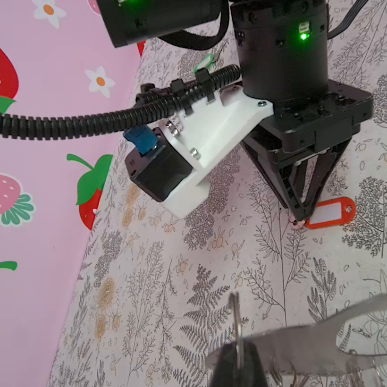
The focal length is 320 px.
(1) What's farther from the viewpoint: pixel (x=169, y=294) or pixel (x=304, y=323)? Tell me briefly.
Solution: The more distant is pixel (x=169, y=294).
(2) Which is nearer to us in this shot, pixel (x=193, y=344) or pixel (x=356, y=60)? Tell me briefly.
Solution: The nearer one is pixel (x=356, y=60).
(3) distance from pixel (x=141, y=81) to pixel (x=317, y=185)? Round it. Tell me briefly.
Solution: Close to 54 cm.
(4) farther from camera: pixel (x=141, y=81) or pixel (x=190, y=15)? Tell me briefly.
Solution: I'd go with pixel (x=141, y=81).
(5) So how far away from us is pixel (x=317, y=185) in this picture? Round it. Tell me briefly.
Solution: I'd estimate 23 cm.
(6) Give an estimate of the distance between pixel (x=193, y=344) and pixel (x=304, y=323). Round it. Tell me briefly.
Solution: Close to 13 cm.
